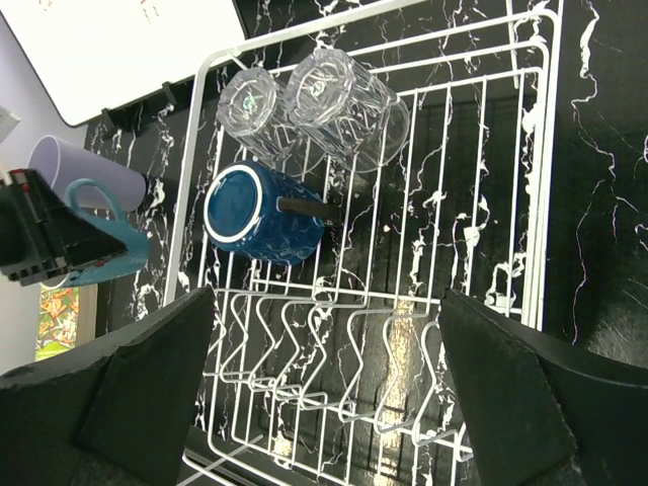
| end effector approach distance the rack at [486, 203] | 17 centimetres |
| distance camera to the teal mug at [134, 255] | 46 centimetres |
| the teal mug at [134, 255] left/right of gripper | Left |
| L/R offset from the fingertips to the rack at [486, 203] | 14 centimetres right |
